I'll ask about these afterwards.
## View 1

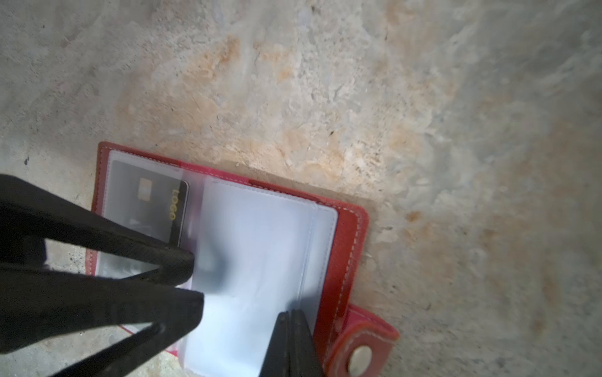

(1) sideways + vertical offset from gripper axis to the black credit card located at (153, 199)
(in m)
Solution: left 0.079 m; up 0.034 m
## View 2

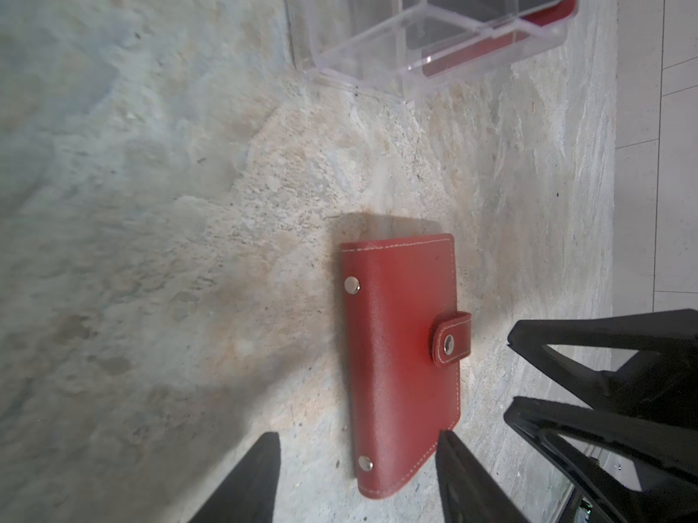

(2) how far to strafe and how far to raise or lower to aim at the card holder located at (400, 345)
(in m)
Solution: right 0.019 m; up 0.005 m
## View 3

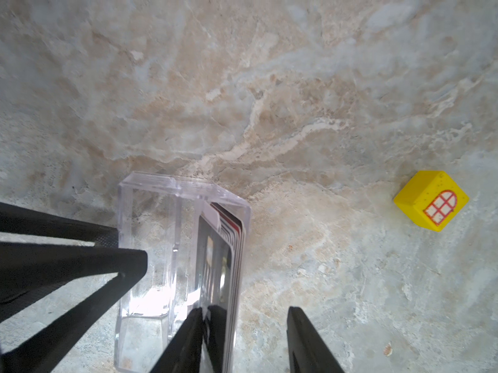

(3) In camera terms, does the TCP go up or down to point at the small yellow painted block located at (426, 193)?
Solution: up
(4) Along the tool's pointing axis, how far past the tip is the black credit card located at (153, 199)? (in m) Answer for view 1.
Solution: 0.052 m
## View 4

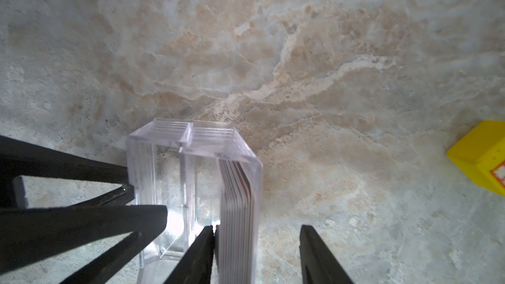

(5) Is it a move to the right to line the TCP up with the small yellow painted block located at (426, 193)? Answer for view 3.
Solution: yes
